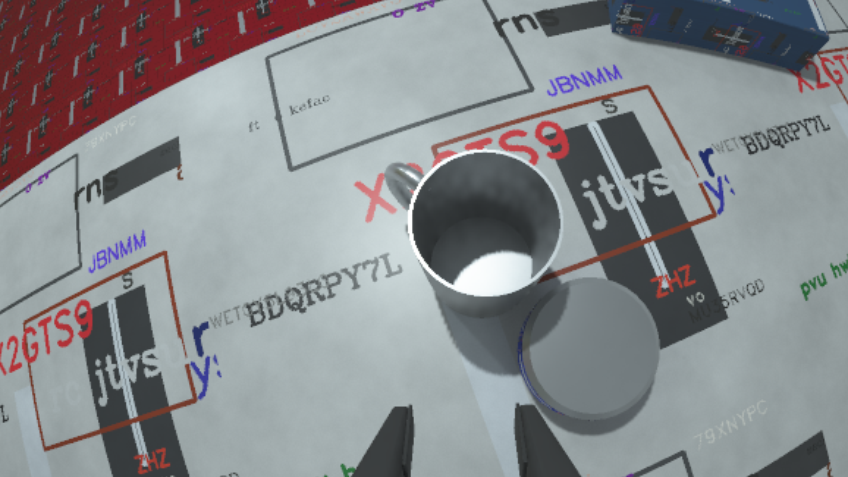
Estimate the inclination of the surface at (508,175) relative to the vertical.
1°
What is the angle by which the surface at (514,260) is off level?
0°
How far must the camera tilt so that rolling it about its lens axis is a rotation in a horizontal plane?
18°
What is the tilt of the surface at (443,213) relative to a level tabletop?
88°
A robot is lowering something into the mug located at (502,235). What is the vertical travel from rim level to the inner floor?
91 mm
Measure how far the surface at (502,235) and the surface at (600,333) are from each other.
94 mm
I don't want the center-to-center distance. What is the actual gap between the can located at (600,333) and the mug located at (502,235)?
8 mm
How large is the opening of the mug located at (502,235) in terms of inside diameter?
71 mm
